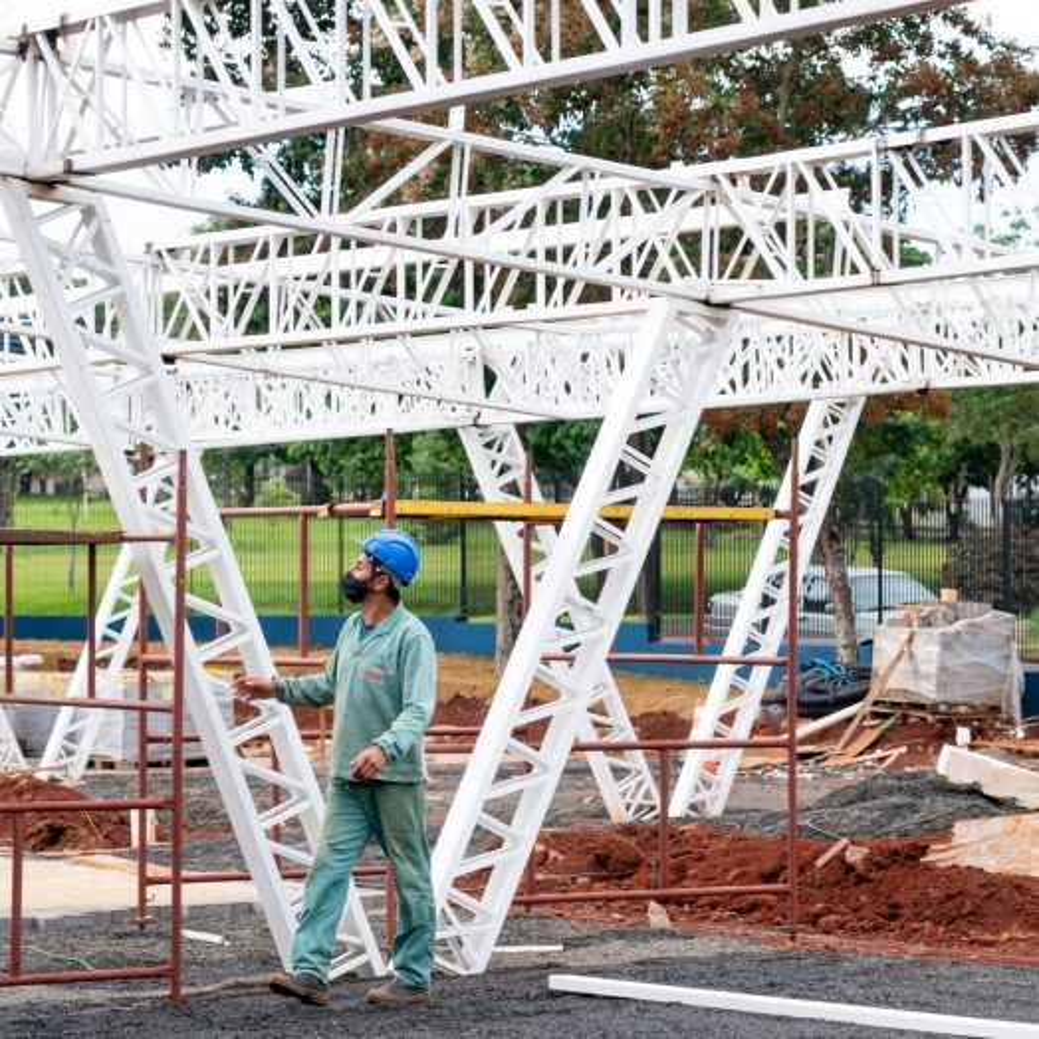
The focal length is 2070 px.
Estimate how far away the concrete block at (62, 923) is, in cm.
1254.7
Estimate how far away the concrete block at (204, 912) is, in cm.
1310.2
